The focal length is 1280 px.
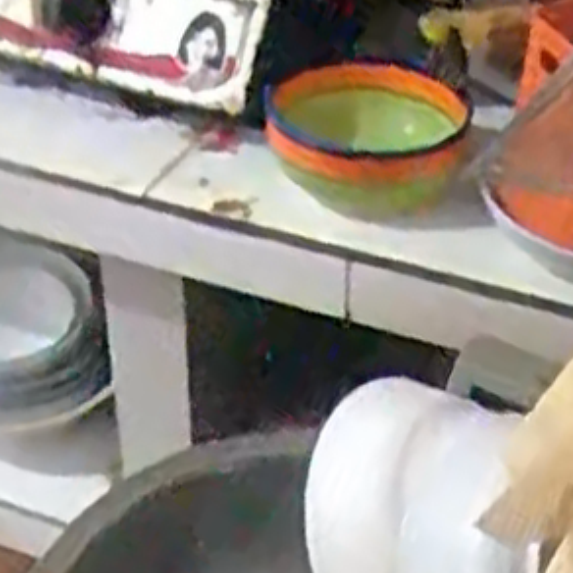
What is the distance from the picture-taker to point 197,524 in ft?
3.026

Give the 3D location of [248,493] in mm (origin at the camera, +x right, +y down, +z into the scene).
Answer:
(-27, 145, 898)

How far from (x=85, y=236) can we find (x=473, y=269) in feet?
0.943

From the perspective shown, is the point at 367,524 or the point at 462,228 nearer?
the point at 367,524

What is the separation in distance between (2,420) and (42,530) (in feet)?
0.332

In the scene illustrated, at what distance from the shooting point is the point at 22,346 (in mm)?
1136

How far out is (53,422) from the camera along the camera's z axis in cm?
112.2

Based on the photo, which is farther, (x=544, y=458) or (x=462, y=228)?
(x=462, y=228)

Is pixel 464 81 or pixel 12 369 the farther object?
pixel 12 369

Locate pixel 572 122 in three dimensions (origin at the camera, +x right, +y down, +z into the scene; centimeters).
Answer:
(19.2, -11.0, 86.2)

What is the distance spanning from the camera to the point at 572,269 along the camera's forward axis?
766 mm

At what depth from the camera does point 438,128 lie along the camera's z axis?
2.842ft

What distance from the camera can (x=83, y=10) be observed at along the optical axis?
0.926 metres

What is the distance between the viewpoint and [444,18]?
0.884 metres

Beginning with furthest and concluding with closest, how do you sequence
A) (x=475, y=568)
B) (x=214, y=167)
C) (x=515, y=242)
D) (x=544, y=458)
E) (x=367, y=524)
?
(x=214, y=167), (x=515, y=242), (x=367, y=524), (x=475, y=568), (x=544, y=458)

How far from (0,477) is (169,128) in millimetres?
385

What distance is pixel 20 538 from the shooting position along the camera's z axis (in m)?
1.130

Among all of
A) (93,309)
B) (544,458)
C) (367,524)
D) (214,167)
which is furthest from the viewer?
(93,309)

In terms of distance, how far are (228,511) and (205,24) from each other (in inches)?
13.12

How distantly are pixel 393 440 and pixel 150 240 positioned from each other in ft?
0.993

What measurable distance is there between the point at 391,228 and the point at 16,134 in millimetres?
313

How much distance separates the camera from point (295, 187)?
846 mm

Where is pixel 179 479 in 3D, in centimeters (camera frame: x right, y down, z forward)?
(-7.7, 13.9, 92.8)
